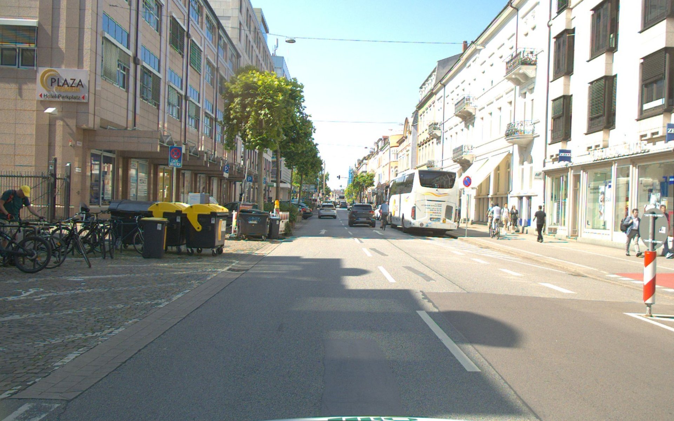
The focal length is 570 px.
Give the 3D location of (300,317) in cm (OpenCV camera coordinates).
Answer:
(-56, 140, 755)

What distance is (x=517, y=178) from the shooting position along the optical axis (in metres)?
37.0

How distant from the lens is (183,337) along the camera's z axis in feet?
20.6

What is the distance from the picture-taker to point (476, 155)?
48069 mm

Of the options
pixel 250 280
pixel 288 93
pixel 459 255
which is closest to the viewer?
pixel 250 280

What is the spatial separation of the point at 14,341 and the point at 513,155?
116 ft

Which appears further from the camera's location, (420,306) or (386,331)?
(420,306)

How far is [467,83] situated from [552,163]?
2193 cm

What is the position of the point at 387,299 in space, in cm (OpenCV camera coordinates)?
(73, 142, 915)

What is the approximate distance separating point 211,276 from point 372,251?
7.62 meters

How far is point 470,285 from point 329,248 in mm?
9494

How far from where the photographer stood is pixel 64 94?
83.3 feet

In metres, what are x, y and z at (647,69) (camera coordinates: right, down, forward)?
(11.66, -5.01, 21.68)

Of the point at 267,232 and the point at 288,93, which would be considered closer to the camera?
the point at 267,232

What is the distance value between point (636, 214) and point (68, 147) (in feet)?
77.3

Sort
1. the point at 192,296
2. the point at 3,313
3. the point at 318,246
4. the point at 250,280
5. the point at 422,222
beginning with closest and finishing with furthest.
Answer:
1. the point at 3,313
2. the point at 192,296
3. the point at 250,280
4. the point at 318,246
5. the point at 422,222

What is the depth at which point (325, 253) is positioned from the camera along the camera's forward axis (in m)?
17.5

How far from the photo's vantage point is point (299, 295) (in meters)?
9.38

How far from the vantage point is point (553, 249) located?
2122 centimetres

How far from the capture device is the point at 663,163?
2300 centimetres

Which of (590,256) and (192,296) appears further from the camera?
(590,256)

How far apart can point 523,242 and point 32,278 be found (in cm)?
1988

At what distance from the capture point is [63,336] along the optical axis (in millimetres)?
6442
